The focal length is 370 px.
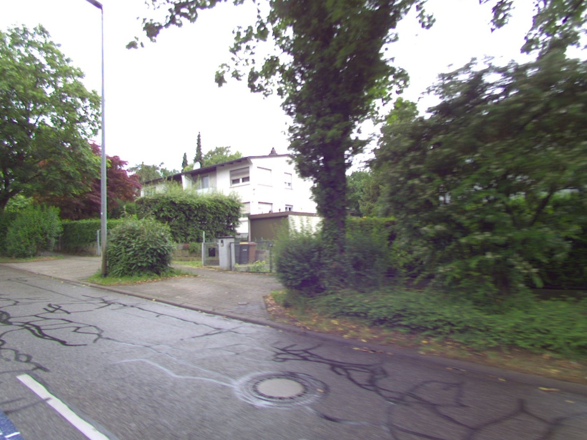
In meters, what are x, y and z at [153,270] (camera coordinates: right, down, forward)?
(-4.47, 1.58, 11.59)

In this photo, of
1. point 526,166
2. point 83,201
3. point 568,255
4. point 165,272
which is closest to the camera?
point 526,166

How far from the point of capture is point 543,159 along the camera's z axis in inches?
187

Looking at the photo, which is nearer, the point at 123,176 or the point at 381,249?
the point at 381,249

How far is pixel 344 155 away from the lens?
7.11 meters

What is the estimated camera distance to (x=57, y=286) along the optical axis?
10.5 meters

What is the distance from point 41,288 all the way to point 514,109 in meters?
11.4

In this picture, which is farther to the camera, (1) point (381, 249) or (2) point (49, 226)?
(2) point (49, 226)

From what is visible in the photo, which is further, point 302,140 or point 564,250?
point 302,140

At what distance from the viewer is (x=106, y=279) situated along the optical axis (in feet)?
36.9

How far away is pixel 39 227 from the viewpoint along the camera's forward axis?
17867 mm

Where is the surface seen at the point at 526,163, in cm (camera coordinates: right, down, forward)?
(296, -70, 487)

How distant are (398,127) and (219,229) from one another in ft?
50.6

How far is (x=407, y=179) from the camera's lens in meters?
6.07

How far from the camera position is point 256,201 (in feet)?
87.0

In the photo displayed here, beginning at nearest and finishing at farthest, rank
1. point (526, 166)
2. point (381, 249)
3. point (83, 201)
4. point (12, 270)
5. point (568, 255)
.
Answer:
point (526, 166) < point (568, 255) < point (381, 249) < point (12, 270) < point (83, 201)

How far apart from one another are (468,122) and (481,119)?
433 mm

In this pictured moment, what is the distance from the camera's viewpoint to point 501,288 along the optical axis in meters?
5.39

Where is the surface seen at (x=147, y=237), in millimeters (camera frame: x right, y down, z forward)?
(-4751, 548, 11785)

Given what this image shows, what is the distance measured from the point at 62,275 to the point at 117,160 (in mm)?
13170

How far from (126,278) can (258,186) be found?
1644 cm

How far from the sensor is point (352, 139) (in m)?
6.82

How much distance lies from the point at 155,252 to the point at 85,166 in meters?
10.9
